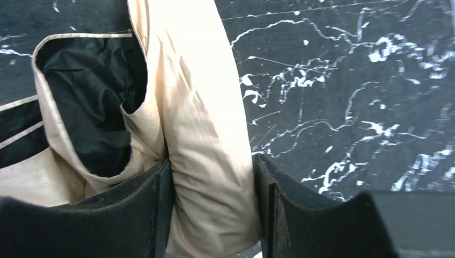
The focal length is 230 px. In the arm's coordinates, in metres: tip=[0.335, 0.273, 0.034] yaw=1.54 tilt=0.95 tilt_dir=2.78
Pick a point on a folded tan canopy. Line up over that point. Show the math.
Folded tan canopy: pixel (204, 123)
Going straight down, the gripper lands at: (215, 158)
Gap right in the picture ≈ -0.017 m
Gap up in the picture ≈ 0.020 m
Picture right, in the arm's axes = (cos(yaw), sin(yaw)) = (cos(1.54), sin(1.54)) = (0.031, 1.000)
Picture up, in the arm's axes = (-sin(yaw), cos(yaw)) = (-1.000, 0.031)
Move = gap right × picture right + gap up × picture up = -0.017 × (0.031, 1.000) + 0.020 × (-1.000, 0.031) = (-0.021, -0.016) m
Goal = tip + move = (0.335, 0.273) + (-0.021, -0.016) = (0.314, 0.257) m
Distance to move = √((-0.021)² + (-0.016)²) = 0.026 m
Lined up before moving (within 0.02 m)? 0.026 ≥ 0.02, so no
